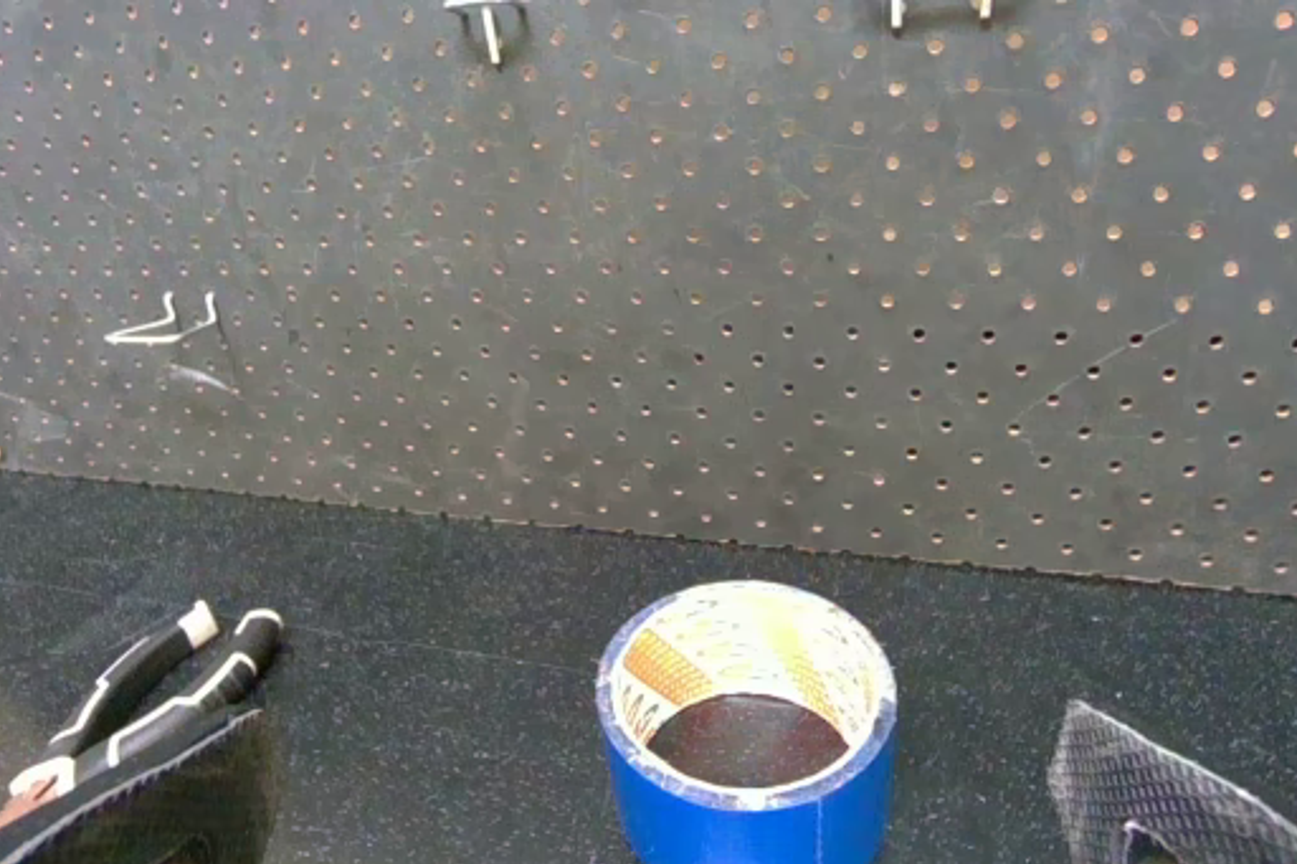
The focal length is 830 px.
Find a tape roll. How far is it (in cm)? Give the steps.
Pixel: (748, 847)
Endpoints: (606, 746), (892, 746)
Apparent size = 892 - 606 = 286 px
True size ~ 8.1 cm
Depth = focal length * true size / apparent size = 830 * 8.1 / 286 = 23.5 cm
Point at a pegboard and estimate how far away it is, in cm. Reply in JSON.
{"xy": [994, 292], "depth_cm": 32.0}
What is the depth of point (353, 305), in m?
0.402
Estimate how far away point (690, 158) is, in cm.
33.1
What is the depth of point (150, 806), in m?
0.074
